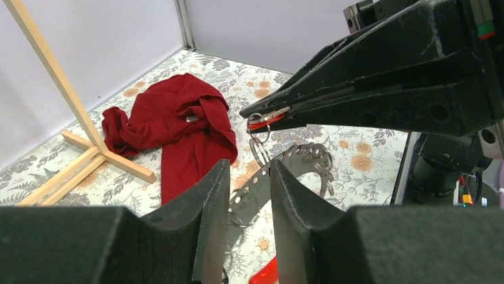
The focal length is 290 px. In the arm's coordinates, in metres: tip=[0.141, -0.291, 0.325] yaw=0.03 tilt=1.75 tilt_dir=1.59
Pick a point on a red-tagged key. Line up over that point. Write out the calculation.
Red-tagged key: at (272, 119)
Going straight down, the gripper lands: below the picture
Gap right in the picture ≈ 0.012 m
Gap up in the picture ≈ 0.026 m
Picture right, in the arm's axes = (cos(yaw), sin(yaw)) = (cos(0.03), sin(0.03)) = (1.000, 0.030)
Picture up, in the arm's axes = (-sin(yaw), cos(yaw)) = (-0.030, 1.000)
Move = gap right * picture right + gap up * picture up = 0.012 * (1.000, 0.030) + 0.026 * (-0.030, 1.000) = (0.011, 0.026) m
Target = tip + move = (0.141, -0.291) + (0.011, 0.026) = (0.152, -0.265) m
Distance to move = sqrt(0.011^2 + 0.026^2) = 0.028 m
Lined up already (within 0.02 m)? 0.028 >= 0.02, so no
